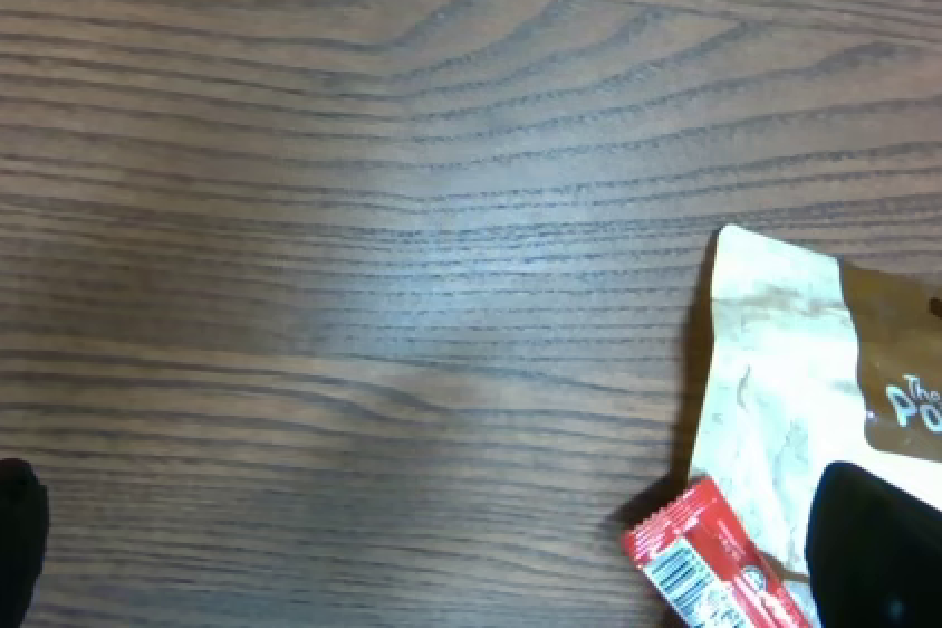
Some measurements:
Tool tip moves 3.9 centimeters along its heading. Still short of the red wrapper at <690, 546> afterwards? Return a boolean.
true
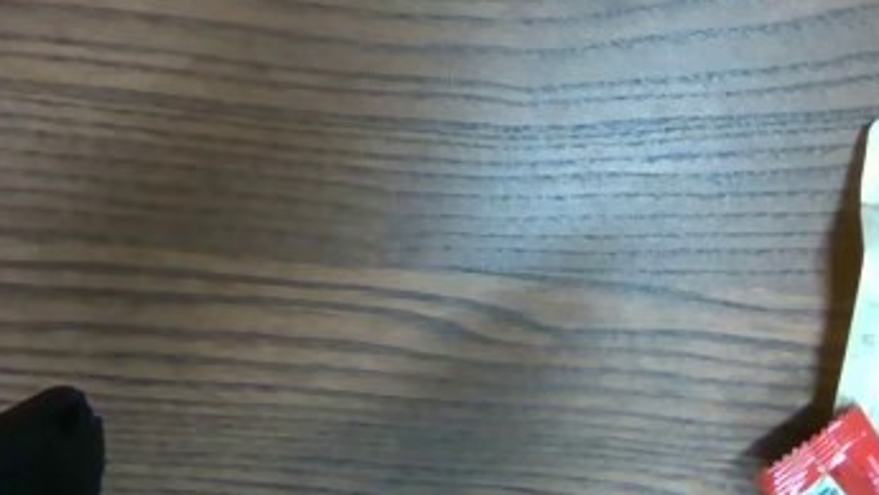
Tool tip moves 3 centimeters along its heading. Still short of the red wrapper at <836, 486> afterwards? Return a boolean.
true
